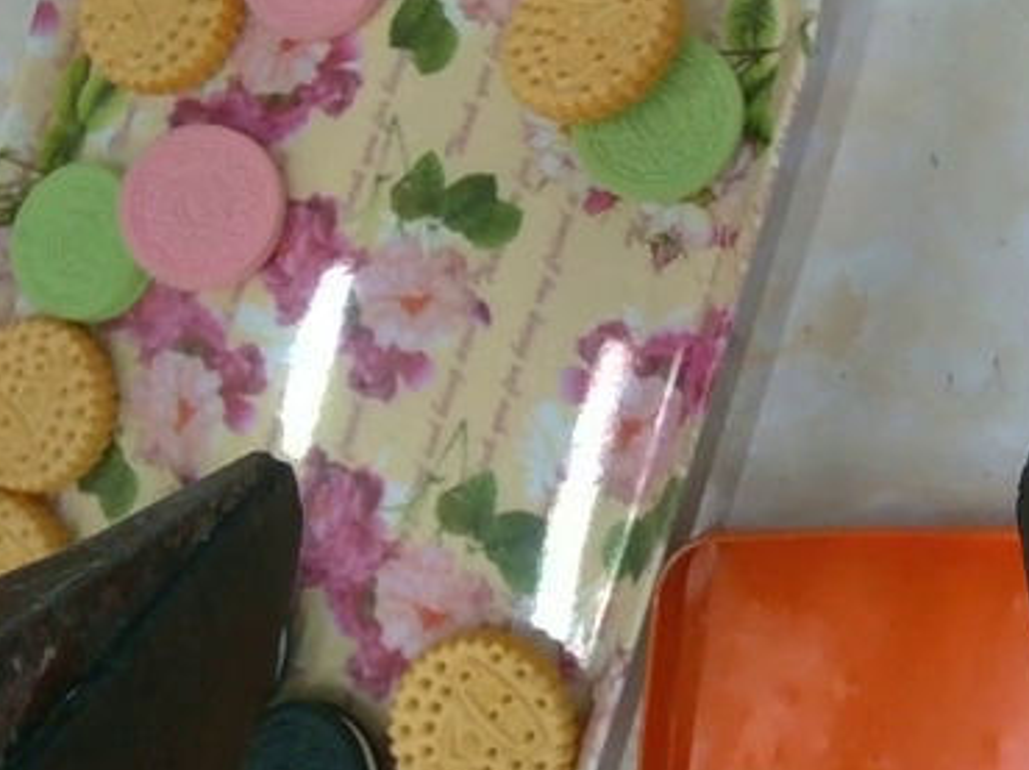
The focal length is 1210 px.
narrower than 2 cm, the pink cookie seen at column 201, row 204? True or false? Answer: false
Guess how far the orange cookie seen at column 596, row 26 is from the lens. Answer: 29.5 cm
In three-dimensional space, how far apart are the floral tray seen at column 471, row 337 and the orange cookie seen at column 596, row 26? Answer: 8.6 cm
Estimate the camera's range to the floral tray. Answer: 31.5 cm
